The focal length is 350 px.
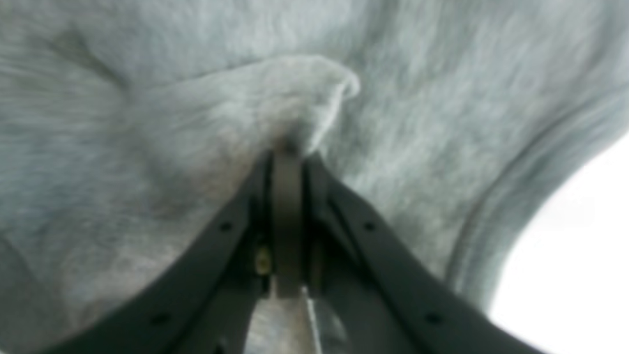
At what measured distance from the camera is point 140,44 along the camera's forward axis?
0.135 m

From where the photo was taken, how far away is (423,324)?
0.056 m

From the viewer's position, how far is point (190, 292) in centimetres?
6.2

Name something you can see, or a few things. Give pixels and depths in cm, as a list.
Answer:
- T-shirt (113,121): 13.4 cm

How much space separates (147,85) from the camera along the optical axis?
13.6cm

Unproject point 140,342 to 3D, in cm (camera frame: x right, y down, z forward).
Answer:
(-2.7, 2.5, 5.1)

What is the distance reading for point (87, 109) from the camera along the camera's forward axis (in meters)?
0.133

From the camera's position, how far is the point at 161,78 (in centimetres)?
13.7

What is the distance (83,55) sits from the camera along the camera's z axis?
0.444 feet

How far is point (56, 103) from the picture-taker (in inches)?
5.19
